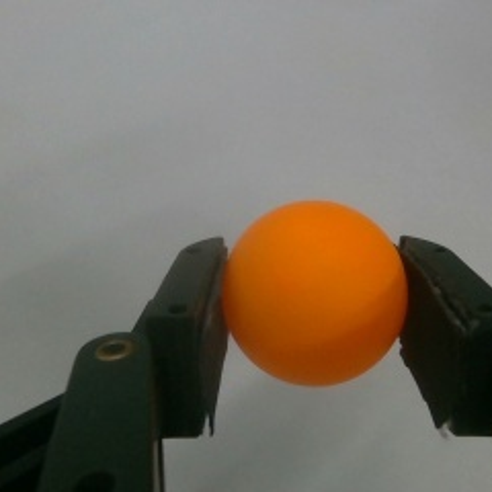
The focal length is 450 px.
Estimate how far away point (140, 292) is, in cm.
18.6
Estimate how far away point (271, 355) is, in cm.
8.0
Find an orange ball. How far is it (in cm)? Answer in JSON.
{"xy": [314, 283], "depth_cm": 7.0}
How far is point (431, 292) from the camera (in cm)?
7.9
